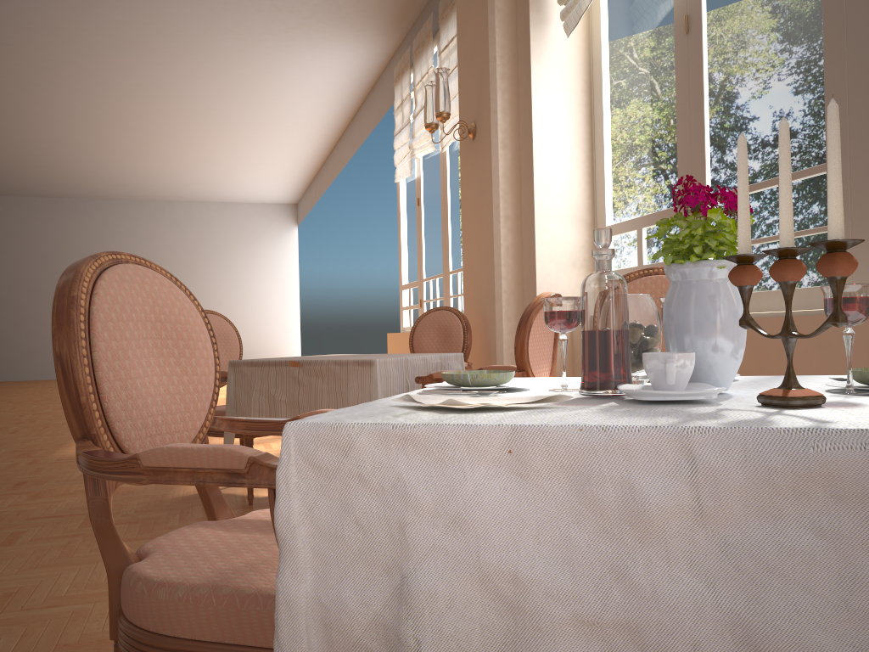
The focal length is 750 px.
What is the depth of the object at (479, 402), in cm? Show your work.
Opposite edges: (401, 398), (573, 398)
Actual size ≈ 20.3 cm
Size in pixels = 573 - 401 = 172 px
Depth = focal length × actual size / size in pixels = 750 × 20.3 / 172 = 88.5 cm
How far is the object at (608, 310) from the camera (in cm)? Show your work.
Opposite edges: (606, 227), (605, 394)
Actual size ≈ 22.3 cm
Size in pixels = √((606 - 605)² + (394 - 227)²) = 167 px
Depth = focal length × actual size / size in pixels = 750 × 22.3 / 167 = 100.1 cm
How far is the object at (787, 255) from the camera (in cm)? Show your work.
Opposite edges: (832, 99), (781, 406)
Actual size ≈ 34.6 cm
Size in pixels = √((832 - 781)² + (406 - 99)²) = 311 px
Depth = focal length × actual size / size in pixels = 750 × 34.6 / 311 = 83.4 cm
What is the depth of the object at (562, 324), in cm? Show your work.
Opposite edges: (561, 296), (561, 391)
Actual size ≈ 13.7 cm
Size in pixels = 391 - 296 = 95 px
Depth = focal length × actual size / size in pixels = 750 × 13.7 / 95 = 108.2 cm
